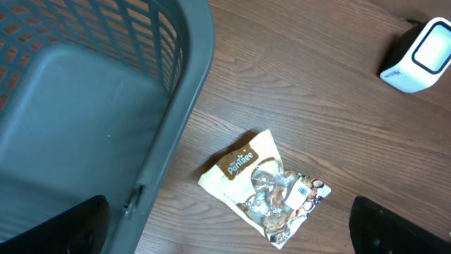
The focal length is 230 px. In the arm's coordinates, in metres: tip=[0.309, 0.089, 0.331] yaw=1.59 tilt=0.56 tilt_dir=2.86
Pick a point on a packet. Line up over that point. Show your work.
Packet: at (273, 195)
Where the gripper would land: (192, 159)
Error right in the image ≈ 0.145 m
Error up in the image ≈ -0.062 m
Image right, in the arm's axes = (cos(yaw), sin(yaw)) = (cos(1.59), sin(1.59)) = (-0.019, 1.000)
Image up, in the arm's axes = (-sin(yaw), cos(yaw)) = (-1.000, -0.019)
Move = error right × image right + error up × image up = 0.145 × (-0.019, 1.000) + (-0.062) × (-1.000, -0.019) = (0.059, 0.146) m
Target = tip + move = (0.309, 0.089) + (0.059, 0.146) = (0.368, 0.235) m
Distance to move = √(0.059² + 0.146²) = 0.157 m
Already lined up (within 0.02 m)? 0.157 ≥ 0.02, so no
